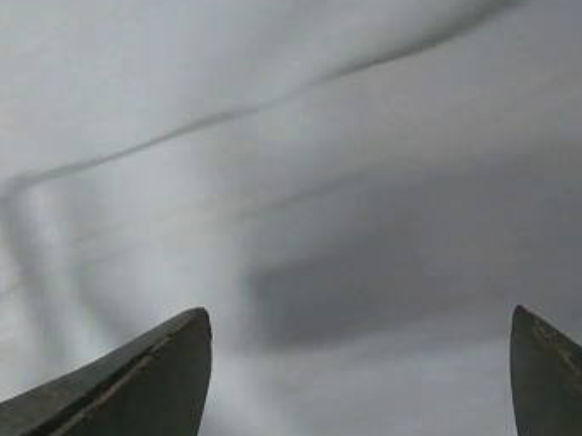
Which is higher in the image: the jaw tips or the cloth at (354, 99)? the cloth at (354, 99)
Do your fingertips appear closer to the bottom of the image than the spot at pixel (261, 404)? no
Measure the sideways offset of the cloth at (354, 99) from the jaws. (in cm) 0.2 to the left
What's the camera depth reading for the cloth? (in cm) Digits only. 17.2
